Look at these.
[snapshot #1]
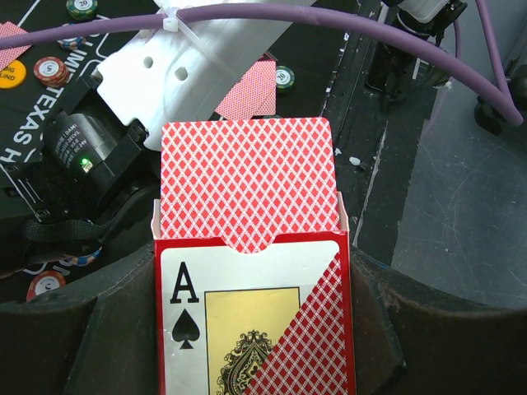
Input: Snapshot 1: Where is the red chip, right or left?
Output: left
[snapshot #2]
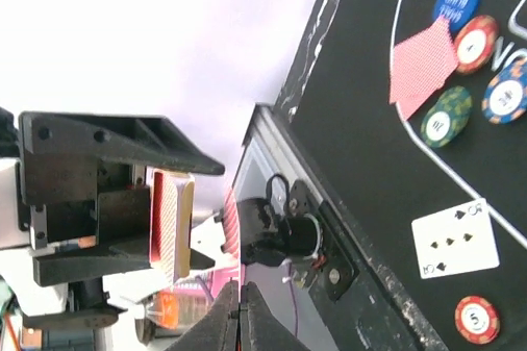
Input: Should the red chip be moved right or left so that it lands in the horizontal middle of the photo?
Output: left
